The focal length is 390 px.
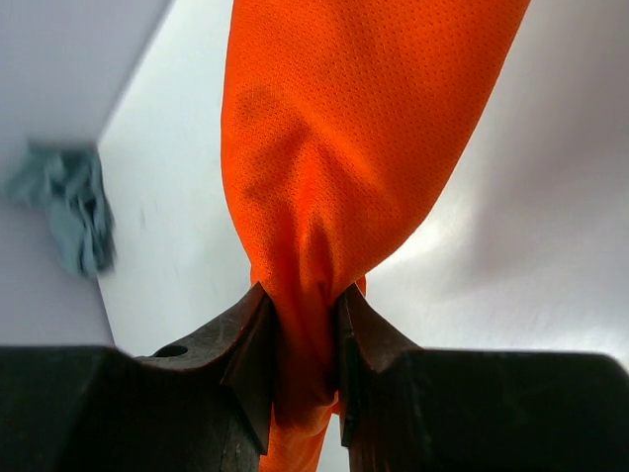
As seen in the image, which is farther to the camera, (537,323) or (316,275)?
(537,323)

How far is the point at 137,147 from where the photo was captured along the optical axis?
0.543 m

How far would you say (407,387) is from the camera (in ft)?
0.123

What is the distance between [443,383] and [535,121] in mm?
224

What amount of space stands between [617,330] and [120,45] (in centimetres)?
56.7

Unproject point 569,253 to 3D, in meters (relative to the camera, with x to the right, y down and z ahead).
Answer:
(0.138, 0.010, 0.207)

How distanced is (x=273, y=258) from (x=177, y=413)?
58 mm

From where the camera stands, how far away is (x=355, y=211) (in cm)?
10.2

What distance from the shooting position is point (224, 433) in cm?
6.8

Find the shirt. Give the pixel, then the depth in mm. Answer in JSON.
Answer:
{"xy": [343, 145], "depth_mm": 96}

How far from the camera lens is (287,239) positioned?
0.107 metres

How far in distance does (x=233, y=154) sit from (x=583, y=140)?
0.613 ft

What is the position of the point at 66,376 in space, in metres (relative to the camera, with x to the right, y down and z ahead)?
(-0.021, 0.012, 0.033)

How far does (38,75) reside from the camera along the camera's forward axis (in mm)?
480

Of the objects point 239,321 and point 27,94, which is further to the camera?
point 27,94

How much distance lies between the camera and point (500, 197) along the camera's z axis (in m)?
0.228

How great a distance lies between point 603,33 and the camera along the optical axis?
186mm

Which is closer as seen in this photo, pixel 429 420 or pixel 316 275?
pixel 429 420
